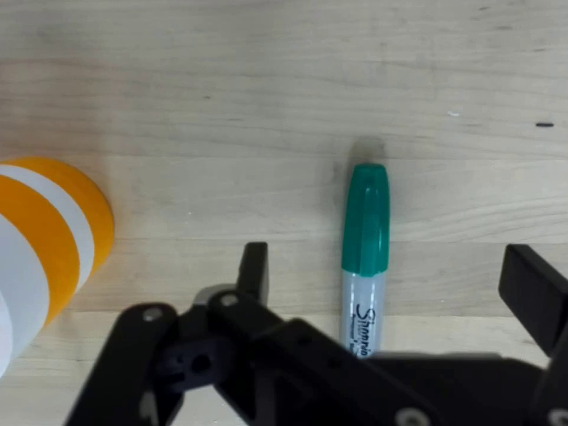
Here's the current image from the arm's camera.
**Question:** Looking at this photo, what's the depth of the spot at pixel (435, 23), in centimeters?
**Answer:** ~18.1 cm.

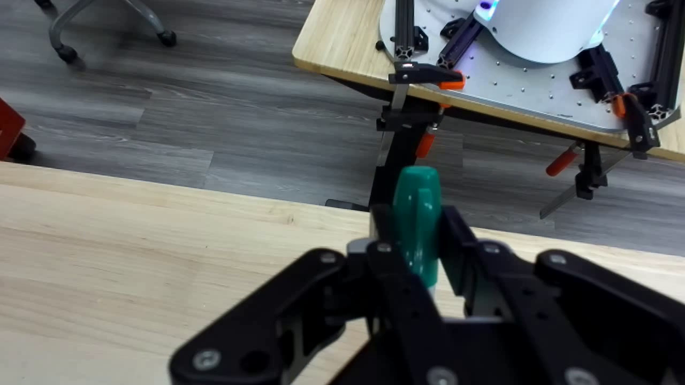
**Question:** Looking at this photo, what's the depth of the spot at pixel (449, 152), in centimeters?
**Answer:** ~147.0 cm.

